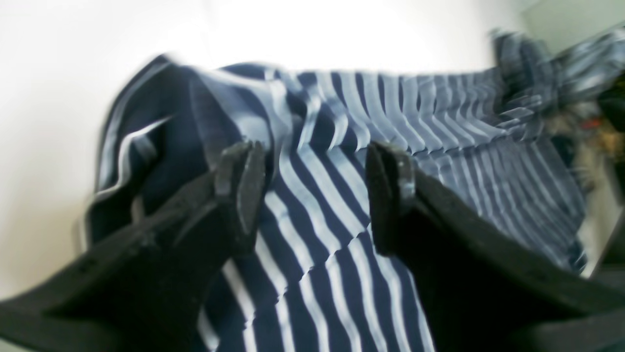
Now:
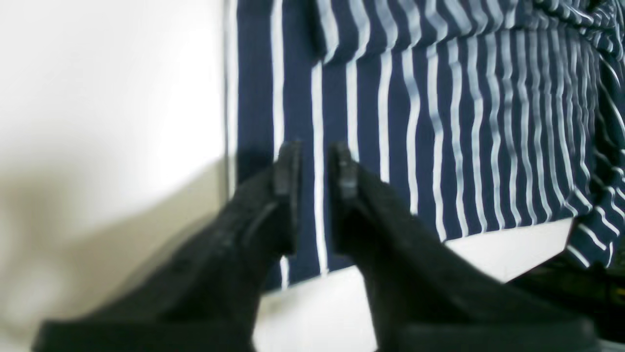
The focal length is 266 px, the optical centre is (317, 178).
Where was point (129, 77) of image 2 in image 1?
out of view
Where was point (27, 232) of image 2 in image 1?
out of view
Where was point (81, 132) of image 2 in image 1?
out of view
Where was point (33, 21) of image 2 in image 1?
out of view
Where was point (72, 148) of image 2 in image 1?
out of view
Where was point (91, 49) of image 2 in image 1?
out of view
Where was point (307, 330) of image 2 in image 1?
out of view
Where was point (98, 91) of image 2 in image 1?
out of view
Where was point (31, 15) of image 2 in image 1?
out of view
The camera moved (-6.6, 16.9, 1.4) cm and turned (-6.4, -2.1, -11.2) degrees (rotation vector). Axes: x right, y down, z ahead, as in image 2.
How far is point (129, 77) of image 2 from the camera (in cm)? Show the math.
Same point in image 1: out of view, so can't triangulate
Depth ~ 13.3 cm
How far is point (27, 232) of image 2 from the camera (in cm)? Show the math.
Same point in image 1: out of view, so can't triangulate
Depth ~ 11.5 cm
